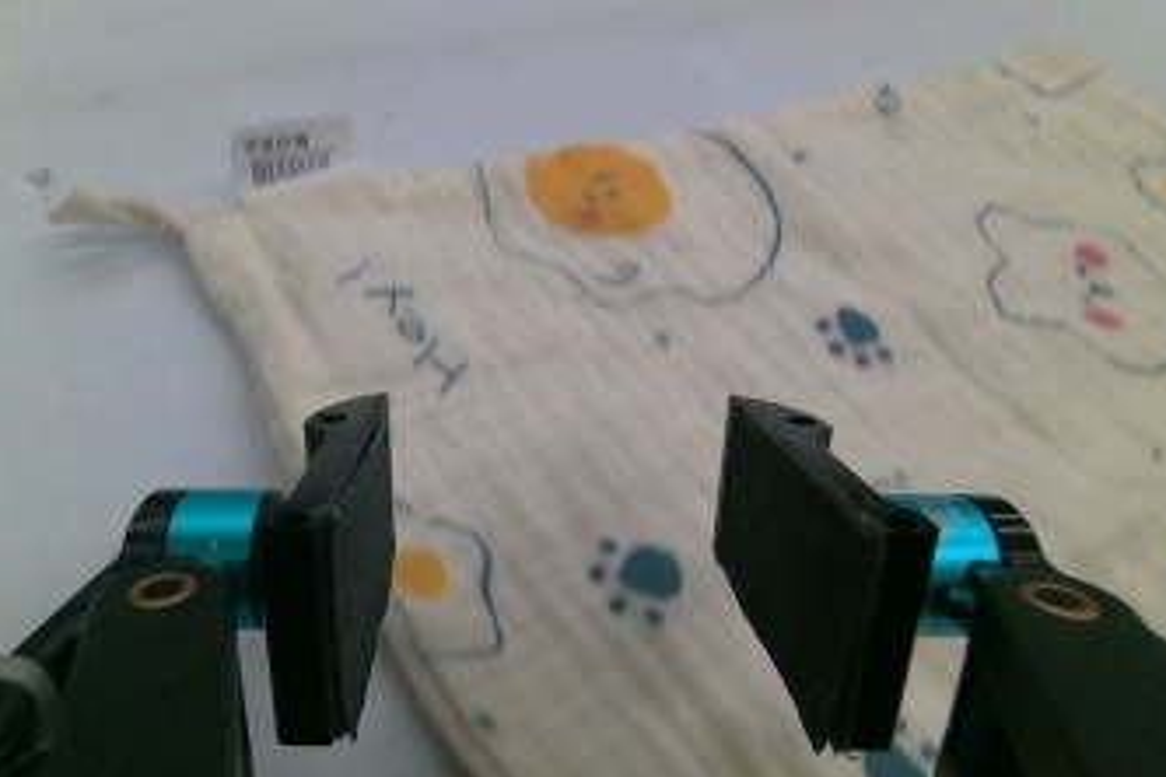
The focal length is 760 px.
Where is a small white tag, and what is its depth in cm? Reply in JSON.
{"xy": [288, 148], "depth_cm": 18.9}
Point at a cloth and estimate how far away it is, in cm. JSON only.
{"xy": [908, 257], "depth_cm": 19.2}
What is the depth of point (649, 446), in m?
0.150
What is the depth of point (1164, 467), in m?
0.162
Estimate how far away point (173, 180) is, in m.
0.178
